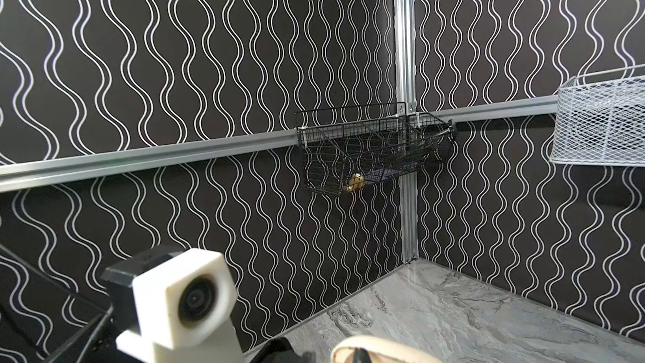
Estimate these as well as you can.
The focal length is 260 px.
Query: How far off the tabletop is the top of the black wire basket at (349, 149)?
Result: About 42.0 centimeters.
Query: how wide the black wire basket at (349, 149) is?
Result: About 20.7 centimeters.
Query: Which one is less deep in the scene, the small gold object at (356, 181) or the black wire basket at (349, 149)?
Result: The small gold object.
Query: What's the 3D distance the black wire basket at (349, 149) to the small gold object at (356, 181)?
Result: About 16.4 centimeters.
